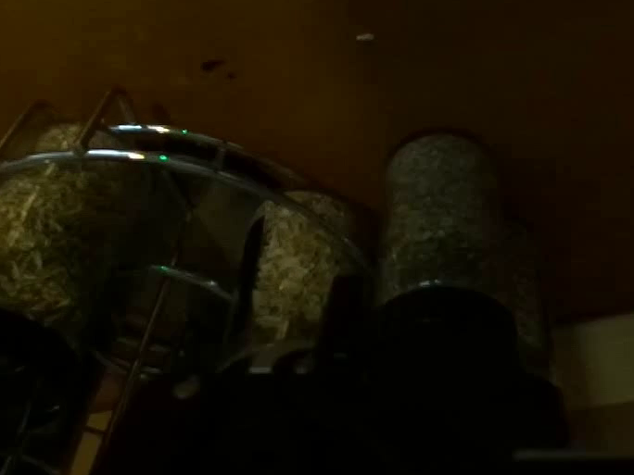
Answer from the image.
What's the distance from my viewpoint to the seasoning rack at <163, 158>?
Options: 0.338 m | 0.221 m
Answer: 0.221 m
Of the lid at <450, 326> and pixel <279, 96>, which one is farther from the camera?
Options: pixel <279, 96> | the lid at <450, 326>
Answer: pixel <279, 96>
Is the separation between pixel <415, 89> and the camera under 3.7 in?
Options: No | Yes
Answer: No
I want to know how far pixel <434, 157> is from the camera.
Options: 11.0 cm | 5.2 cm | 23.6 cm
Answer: 23.6 cm
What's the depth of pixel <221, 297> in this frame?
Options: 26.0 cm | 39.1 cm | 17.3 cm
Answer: 26.0 cm
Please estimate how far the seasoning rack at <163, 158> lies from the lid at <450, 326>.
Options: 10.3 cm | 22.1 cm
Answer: 10.3 cm
